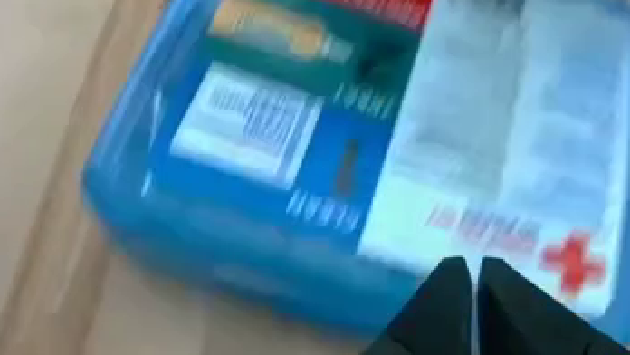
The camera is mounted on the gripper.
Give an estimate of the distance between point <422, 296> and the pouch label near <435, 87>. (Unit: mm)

~107 millimeters.

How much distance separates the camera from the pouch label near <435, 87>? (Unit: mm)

~181 millimeters.

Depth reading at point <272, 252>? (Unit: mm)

~165 millimeters.

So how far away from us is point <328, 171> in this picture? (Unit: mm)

~170 millimeters.

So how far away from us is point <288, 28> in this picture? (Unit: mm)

~187 millimeters.

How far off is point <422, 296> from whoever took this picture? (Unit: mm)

~86 millimeters.

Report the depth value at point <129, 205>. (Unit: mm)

~169 millimeters.

